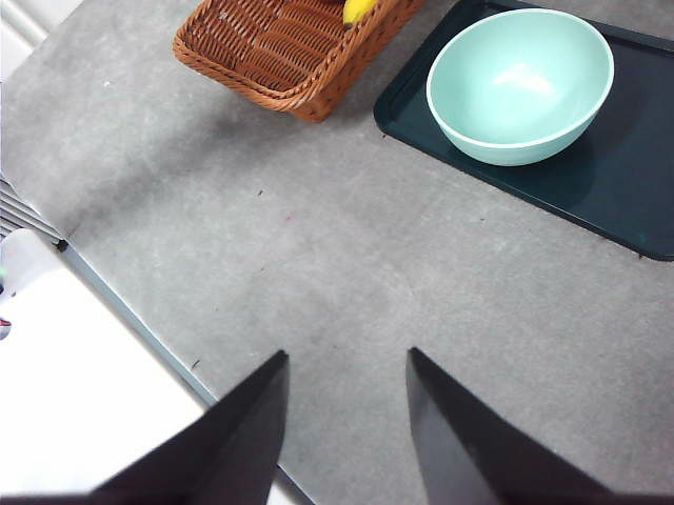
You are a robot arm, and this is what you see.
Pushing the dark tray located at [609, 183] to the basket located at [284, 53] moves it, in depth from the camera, farther
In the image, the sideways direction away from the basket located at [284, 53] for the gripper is right.
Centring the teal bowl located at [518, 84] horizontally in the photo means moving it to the left.
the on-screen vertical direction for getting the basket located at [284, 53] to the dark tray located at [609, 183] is down
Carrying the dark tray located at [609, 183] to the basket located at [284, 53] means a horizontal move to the left in the frame.
